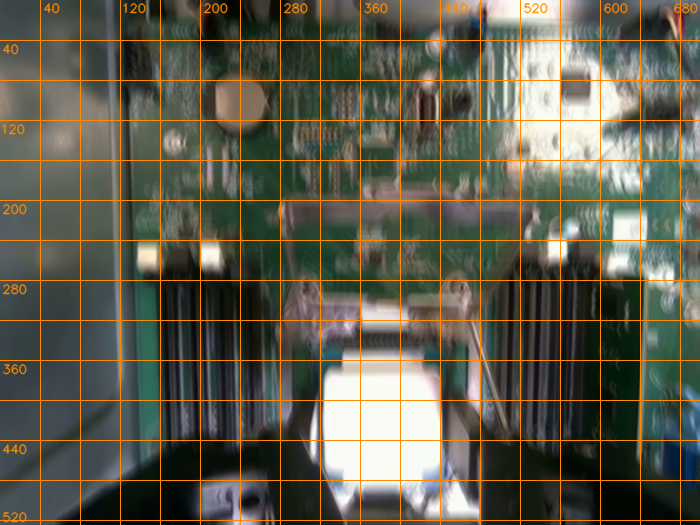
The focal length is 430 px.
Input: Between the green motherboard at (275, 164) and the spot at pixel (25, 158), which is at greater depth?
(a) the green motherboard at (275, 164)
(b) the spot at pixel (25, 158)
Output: a
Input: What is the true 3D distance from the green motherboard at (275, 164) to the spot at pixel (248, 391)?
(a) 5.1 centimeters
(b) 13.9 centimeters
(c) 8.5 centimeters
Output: c
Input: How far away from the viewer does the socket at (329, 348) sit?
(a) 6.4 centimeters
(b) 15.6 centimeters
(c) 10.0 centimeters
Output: b
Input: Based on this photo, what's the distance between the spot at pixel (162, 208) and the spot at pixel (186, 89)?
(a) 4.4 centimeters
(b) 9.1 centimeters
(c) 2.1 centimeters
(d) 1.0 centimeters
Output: a
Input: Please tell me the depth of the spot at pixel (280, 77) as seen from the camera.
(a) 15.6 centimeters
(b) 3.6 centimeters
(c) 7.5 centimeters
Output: a
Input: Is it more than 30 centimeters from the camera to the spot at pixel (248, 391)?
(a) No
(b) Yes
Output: a
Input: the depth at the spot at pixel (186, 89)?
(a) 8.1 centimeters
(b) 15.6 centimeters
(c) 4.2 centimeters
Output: b
